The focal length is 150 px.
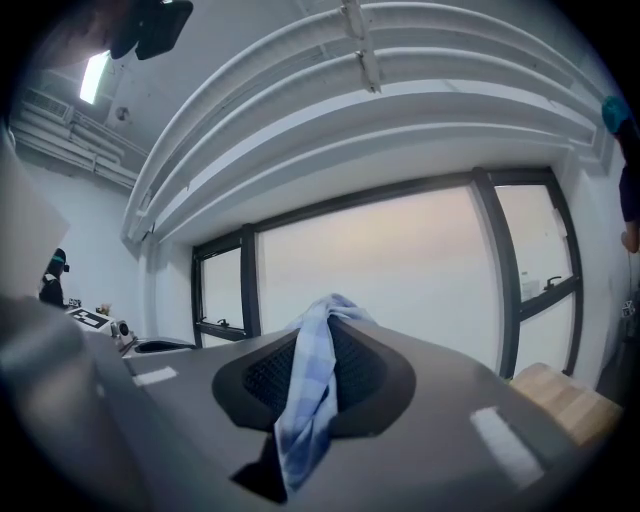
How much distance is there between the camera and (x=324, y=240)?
0.97 m

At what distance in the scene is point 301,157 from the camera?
717mm

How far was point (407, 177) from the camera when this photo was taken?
0.73 m

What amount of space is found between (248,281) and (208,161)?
81.2 cm

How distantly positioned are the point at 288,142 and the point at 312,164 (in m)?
0.20

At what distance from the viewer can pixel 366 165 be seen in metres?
0.64

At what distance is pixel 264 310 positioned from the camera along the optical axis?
1051 millimetres

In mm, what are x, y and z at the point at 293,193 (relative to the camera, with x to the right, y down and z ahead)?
(-160, -345, 807)

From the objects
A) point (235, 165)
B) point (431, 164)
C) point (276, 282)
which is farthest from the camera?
point (276, 282)

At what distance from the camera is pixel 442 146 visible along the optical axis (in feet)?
1.60

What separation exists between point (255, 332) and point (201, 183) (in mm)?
1123

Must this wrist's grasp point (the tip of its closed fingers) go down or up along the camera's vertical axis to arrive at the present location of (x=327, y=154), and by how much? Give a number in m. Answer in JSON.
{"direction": "up", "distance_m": 0.538}

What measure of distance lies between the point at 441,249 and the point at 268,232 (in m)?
1.18

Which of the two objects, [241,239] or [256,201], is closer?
[256,201]

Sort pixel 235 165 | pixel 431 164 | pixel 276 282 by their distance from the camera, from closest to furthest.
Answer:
pixel 431 164 → pixel 235 165 → pixel 276 282

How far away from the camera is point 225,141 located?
0.56 metres

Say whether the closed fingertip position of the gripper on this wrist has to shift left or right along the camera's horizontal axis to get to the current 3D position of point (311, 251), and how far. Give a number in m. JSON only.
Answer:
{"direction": "left", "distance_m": 0.062}

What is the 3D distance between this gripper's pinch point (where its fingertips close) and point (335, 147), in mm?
792

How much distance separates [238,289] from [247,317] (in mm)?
272

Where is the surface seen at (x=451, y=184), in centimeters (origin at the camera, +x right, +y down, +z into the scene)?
(77.2, -42.0, 68.9)

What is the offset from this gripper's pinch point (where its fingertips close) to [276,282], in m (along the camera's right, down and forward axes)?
(-0.318, 0.145, 0.941)

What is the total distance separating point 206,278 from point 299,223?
3.832ft

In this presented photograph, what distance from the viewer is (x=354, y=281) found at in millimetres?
862

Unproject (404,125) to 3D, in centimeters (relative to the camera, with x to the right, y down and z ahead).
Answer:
(40.3, -63.2, 54.8)

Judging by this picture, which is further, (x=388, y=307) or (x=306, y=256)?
(x=306, y=256)

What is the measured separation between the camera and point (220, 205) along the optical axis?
2.965 feet
